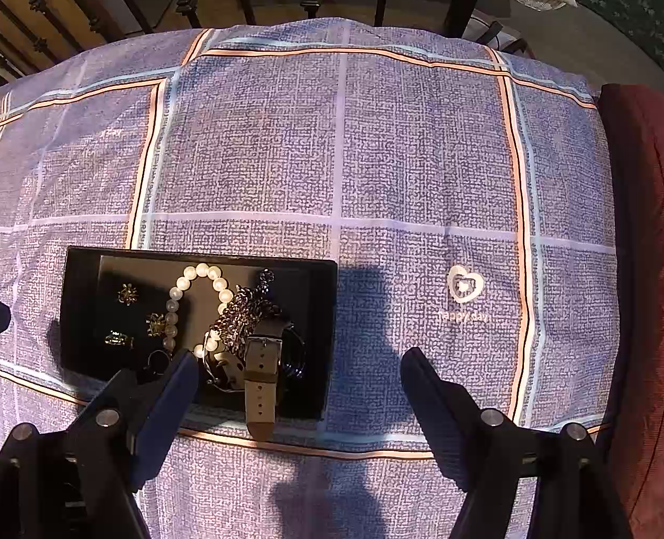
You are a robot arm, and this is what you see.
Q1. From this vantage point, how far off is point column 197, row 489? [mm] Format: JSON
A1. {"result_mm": 195}

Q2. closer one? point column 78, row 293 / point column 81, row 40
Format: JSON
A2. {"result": "point column 78, row 293"}

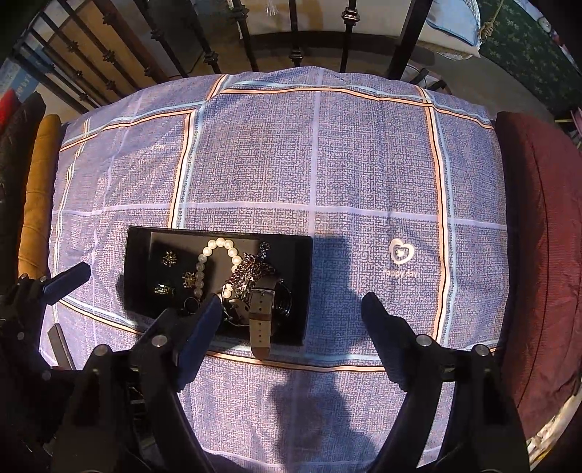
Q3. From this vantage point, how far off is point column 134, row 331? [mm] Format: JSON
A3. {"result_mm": 221}

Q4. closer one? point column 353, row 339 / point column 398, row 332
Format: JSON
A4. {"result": "point column 398, row 332"}

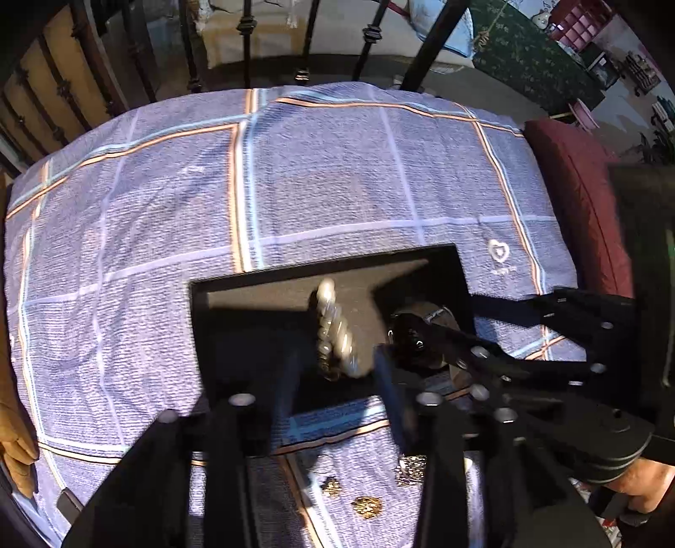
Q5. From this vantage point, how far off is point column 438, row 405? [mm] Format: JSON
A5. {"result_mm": 77}

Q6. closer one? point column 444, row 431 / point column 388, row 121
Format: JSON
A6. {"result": "point column 444, row 431"}

